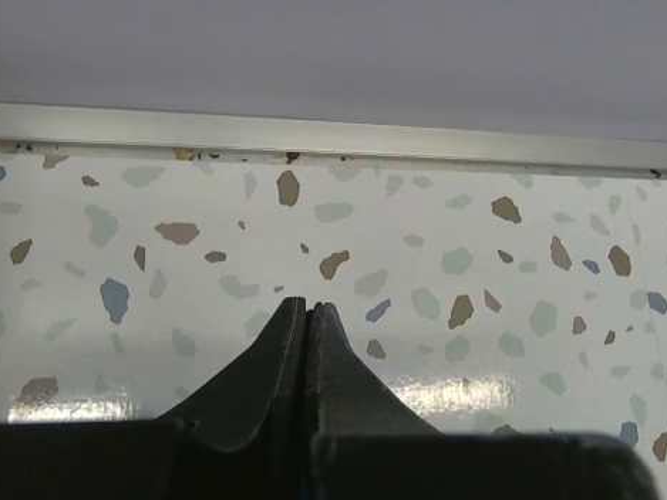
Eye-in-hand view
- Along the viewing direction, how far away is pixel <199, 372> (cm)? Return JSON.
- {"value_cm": 26.4}
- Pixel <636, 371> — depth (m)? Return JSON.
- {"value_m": 0.313}
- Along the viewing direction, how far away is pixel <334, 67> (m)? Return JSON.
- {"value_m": 0.257}
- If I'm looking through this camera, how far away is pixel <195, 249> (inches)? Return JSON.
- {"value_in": 11.0}
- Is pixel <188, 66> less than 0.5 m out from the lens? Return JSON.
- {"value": true}
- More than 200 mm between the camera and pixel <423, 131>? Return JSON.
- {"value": true}
